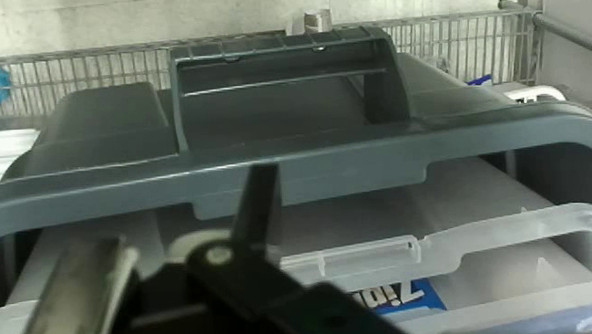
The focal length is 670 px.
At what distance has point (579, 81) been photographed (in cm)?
121.8

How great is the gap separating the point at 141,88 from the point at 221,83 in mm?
171

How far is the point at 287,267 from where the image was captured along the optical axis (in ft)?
1.219

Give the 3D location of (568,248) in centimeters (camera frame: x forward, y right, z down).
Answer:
(41.2, 17.1, 5.1)

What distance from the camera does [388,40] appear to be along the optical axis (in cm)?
40.8

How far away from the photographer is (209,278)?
111mm

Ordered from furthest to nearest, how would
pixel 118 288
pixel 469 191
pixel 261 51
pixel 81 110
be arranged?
pixel 81 110, pixel 469 191, pixel 261 51, pixel 118 288

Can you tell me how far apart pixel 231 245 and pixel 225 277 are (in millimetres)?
10

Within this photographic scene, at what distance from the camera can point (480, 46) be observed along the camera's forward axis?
1.416 meters

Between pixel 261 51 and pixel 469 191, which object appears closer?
pixel 261 51

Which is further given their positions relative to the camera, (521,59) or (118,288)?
(521,59)

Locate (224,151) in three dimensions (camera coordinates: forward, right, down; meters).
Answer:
(0.358, -0.037, -0.008)

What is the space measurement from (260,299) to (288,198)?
0.257 metres

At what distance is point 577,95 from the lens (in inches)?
48.61

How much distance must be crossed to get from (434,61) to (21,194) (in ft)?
3.873

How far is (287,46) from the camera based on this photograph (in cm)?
41.0

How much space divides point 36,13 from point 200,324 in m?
1.259

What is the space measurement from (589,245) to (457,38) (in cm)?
106.1

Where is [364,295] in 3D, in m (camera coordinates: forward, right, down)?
(0.388, 0.040, 0.073)

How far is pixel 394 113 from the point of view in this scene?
393mm

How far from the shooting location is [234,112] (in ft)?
1.488

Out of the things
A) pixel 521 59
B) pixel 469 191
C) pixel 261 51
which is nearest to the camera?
pixel 261 51

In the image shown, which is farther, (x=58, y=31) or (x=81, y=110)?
(x=58, y=31)
